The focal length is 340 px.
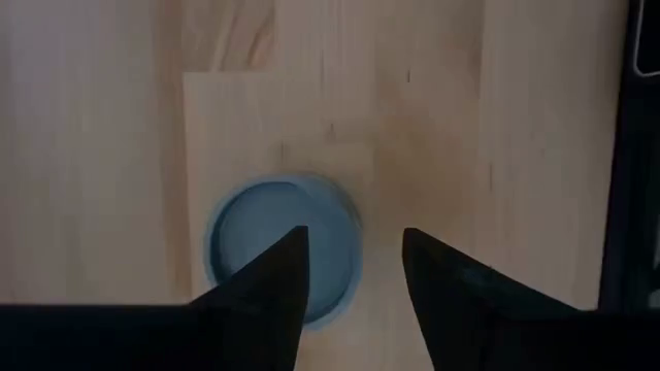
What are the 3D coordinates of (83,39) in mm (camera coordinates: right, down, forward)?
(-126, -76, 168)

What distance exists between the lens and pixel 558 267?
157 millimetres

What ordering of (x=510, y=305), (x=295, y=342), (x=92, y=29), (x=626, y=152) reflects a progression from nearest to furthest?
(x=510, y=305) < (x=295, y=342) < (x=626, y=152) < (x=92, y=29)

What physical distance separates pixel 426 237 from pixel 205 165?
11.8cm

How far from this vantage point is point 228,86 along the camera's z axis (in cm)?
16.3

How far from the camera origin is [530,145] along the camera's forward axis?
0.502ft

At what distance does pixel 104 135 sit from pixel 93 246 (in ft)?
0.199

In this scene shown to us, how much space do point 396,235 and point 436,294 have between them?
81 millimetres

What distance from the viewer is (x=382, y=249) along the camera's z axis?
0.165m

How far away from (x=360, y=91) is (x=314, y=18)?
0.133 feet

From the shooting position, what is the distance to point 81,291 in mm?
182

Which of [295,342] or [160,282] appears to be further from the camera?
[160,282]

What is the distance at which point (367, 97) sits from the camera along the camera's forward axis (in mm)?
158

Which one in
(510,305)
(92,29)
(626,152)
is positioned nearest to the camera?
(510,305)

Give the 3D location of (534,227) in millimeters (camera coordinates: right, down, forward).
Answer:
(96, 18, 156)

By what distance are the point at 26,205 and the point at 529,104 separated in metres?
0.263

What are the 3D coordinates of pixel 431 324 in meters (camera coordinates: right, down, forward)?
(0.026, 0.035, 0.085)

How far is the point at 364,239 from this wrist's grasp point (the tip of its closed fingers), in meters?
0.056

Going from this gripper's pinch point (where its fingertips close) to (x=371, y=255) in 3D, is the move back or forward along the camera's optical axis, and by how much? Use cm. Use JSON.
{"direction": "forward", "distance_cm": 5.6}

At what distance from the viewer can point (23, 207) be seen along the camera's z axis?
7.10 inches

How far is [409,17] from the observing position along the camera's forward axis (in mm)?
152

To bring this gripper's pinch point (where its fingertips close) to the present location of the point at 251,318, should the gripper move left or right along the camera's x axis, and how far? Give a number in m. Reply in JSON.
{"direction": "left", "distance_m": 0.023}

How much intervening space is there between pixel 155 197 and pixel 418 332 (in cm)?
15.1

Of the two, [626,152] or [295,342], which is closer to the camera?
[295,342]

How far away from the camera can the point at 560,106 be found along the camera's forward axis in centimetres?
15.0

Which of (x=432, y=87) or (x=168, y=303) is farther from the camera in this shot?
(x=168, y=303)

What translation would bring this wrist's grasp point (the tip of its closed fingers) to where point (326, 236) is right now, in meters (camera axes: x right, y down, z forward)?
(-0.013, 0.001, 0.030)
